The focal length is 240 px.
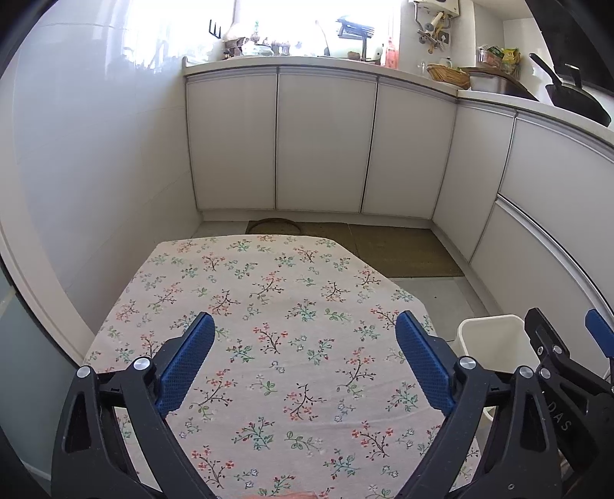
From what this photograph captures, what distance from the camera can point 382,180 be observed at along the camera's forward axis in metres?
1.031

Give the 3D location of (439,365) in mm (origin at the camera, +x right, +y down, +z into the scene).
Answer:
(47, 41, 67)

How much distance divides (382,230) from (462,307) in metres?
0.564

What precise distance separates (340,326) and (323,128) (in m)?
0.816

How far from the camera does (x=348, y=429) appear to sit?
23.4 centimetres

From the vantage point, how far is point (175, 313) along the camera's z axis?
366 mm

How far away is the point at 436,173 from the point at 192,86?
119.6 cm

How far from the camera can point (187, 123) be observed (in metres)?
0.841

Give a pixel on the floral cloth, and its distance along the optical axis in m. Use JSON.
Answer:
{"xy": [269, 292], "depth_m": 0.424}

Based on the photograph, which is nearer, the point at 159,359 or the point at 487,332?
the point at 159,359

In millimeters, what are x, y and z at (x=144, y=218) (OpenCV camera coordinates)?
(-544, -108, 655)

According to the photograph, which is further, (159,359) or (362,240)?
(362,240)

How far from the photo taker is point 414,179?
1021mm

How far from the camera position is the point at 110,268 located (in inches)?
19.24

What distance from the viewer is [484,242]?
0.733 meters

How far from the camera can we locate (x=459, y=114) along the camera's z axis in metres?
0.784

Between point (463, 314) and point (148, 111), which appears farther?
point (463, 314)

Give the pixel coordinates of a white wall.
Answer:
(77,173)

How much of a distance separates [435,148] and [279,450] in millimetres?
1200
